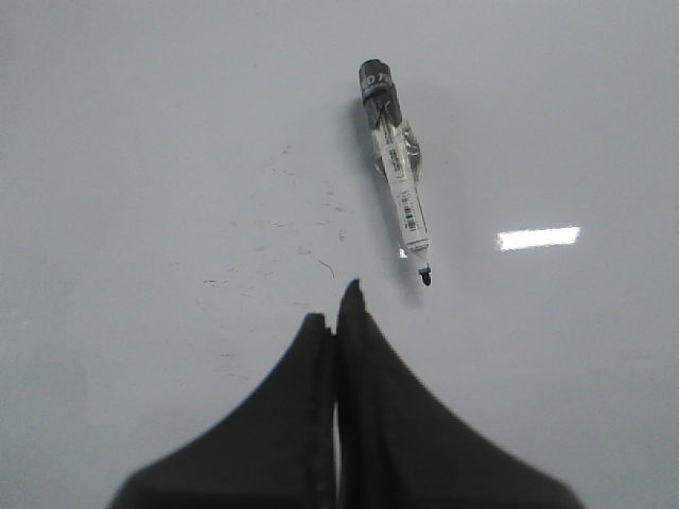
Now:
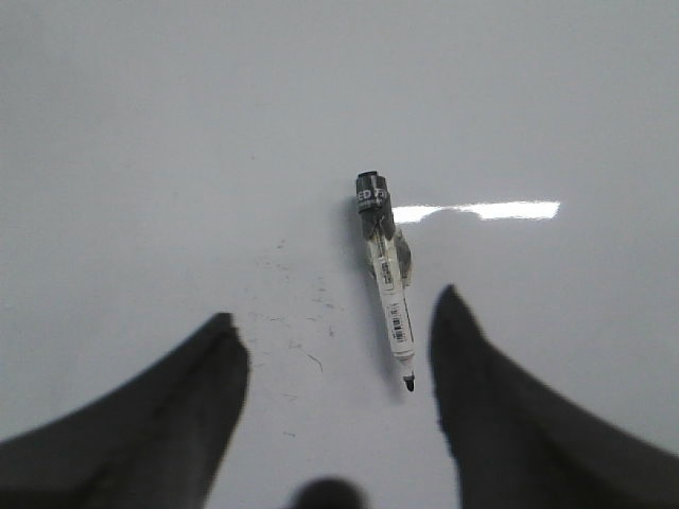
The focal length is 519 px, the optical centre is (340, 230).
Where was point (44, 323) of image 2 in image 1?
[48, 241]
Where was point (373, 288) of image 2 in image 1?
[383, 186]
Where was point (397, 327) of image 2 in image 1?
[409, 215]
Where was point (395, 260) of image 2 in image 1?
[403, 147]
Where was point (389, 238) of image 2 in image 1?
[396, 124]
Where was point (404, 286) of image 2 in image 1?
[414, 179]
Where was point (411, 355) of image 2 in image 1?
[425, 246]
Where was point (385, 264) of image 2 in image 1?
[393, 151]
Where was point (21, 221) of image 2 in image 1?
[27, 141]
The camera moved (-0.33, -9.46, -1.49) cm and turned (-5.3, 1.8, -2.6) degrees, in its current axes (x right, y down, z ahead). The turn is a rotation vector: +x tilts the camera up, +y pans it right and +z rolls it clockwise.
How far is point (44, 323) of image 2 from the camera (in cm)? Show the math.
Same point in image 1: (48, 241)
Lens distortion: small
Corrected for the turn = (48, 241) rotated by (5.3, -1.8, 2.6) degrees = (26, 179)
Parallax in y = 179 − 323 = -144 px
Pixels from centre = 179 − 230 = -51 px
Depth = (focal length × move down − pixels from centre × move ahead) / parallax = (519 × (-9.46) − (-51) × (-1.49)) / (-144) = (-4909.74 − 75.99) / (-144) = -4985.73 / (-144) = 34.6 cm
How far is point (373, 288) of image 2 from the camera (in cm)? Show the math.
Same point in image 1: (383, 186)
Lens distortion: small
Corrected for the turn = (383, 186) rotated by (5.3, -1.8, 2.6) degrees = (370, 139)
Parallax in y = 139 − 288 = -149 px
Pixels from centre = 139 − 230 = -91 px
Depth = (focal length × move down − pixels from centre × move ahead) / parallax = (519 × (-9.46) − (-91) × (-1.49)) / (-149) = (-4909.74 − 135.59) / (-149) = -5045.33 / (-149) = 33.9 cm
